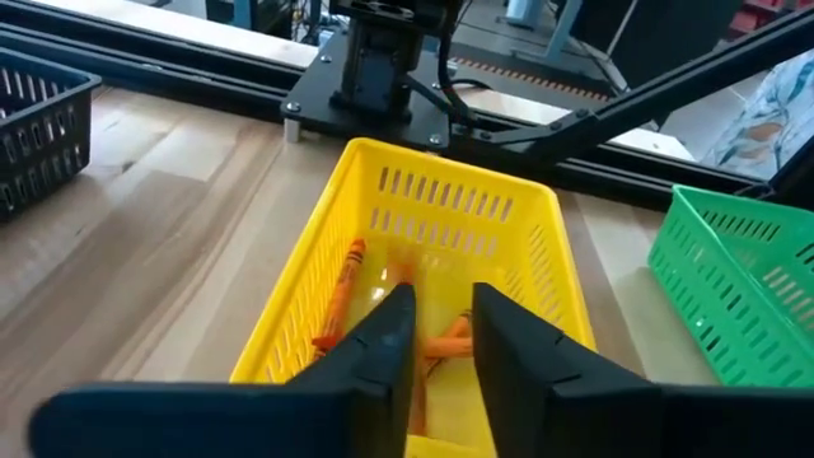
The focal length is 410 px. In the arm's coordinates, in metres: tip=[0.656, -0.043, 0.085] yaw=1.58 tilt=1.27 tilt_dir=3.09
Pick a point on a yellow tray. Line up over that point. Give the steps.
Yellow tray: at (433, 223)
Where the gripper would land: (392, 451)
Gap right in the image ≈ 0.015 m
Gap up in the image ≈ 0.116 m
Image right, in the arm's axes = (cos(yaw), sin(yaw)) = (cos(1.58), sin(1.58)) = (-0.009, 1.000)
Image up, in the arm's axes = (-sin(yaw), cos(yaw)) = (-1.000, -0.009)
Move = gap right × image right + gap up × image up = 0.015 × (-0.009, 1.000) + 0.116 × (-1.000, -0.009) = (-0.116, 0.014) m
New position = tip + move = (0.656, -0.043) + (-0.116, 0.014) = (0.540, -0.029) m
Distance to move = √((-0.116)² + 0.014²) = 0.117 m
Already lined up (within 0.02 m)? 0.117 ≥ 0.02, so no
